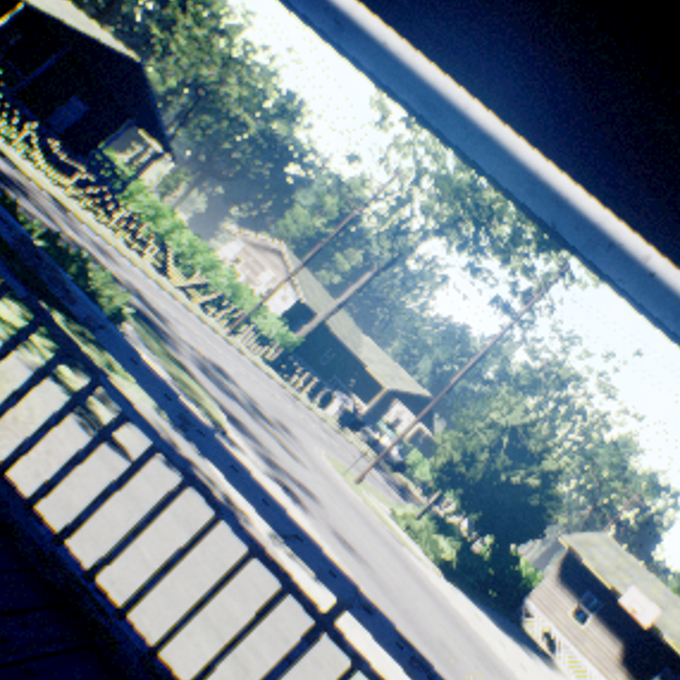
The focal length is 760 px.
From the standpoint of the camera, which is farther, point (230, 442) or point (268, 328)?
point (268, 328)

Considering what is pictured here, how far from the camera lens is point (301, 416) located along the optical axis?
35569 mm

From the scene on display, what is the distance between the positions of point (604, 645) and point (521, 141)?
36953mm

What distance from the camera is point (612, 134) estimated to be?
3481 millimetres

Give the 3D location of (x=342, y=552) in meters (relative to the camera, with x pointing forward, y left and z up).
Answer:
(16.52, -0.17, -4.48)

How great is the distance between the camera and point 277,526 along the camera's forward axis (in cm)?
409

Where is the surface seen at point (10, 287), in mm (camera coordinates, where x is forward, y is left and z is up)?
(4837, 1822, 309)

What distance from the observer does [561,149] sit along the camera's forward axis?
4.04 m

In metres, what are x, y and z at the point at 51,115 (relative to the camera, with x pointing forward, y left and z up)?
(46.82, 15.63, 12.69)

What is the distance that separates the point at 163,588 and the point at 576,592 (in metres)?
33.8

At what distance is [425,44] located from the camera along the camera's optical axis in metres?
4.48

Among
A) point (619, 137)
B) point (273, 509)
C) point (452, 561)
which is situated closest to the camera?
point (619, 137)

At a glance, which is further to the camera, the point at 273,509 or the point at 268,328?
the point at 268,328

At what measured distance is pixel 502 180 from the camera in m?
4.35

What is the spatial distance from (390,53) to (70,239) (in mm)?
20129

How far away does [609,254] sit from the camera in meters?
4.09

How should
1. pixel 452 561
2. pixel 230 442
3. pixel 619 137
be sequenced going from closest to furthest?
pixel 619 137 → pixel 230 442 → pixel 452 561

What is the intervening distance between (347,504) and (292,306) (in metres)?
38.7

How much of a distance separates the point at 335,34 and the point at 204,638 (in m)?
5.75

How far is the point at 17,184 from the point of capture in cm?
2424

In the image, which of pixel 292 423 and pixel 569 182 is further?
pixel 292 423

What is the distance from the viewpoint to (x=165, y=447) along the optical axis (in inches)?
171

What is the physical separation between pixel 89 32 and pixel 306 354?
31.0 m
